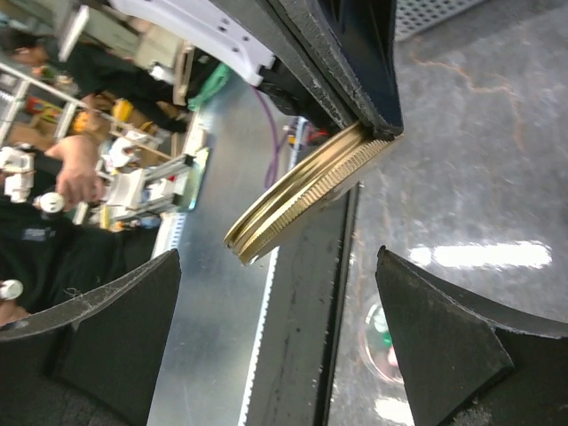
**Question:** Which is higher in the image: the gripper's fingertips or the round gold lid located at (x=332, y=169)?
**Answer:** the round gold lid located at (x=332, y=169)

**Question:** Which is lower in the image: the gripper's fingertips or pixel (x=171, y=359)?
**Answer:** pixel (x=171, y=359)

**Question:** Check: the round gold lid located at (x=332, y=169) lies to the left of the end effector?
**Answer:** nope

